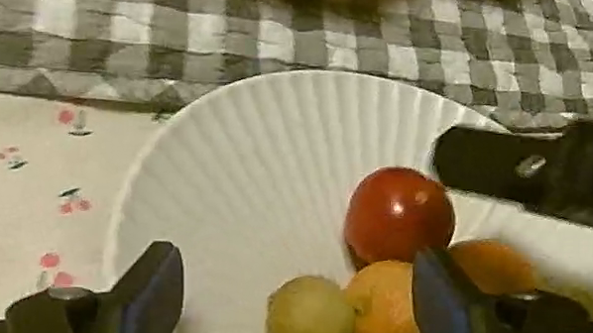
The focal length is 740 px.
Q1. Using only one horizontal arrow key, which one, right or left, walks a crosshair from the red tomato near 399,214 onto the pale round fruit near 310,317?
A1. left

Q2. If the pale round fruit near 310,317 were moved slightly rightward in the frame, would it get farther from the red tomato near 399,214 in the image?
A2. no

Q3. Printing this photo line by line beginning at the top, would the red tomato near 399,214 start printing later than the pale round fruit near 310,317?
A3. no

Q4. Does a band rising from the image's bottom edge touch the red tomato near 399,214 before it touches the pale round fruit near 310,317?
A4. no

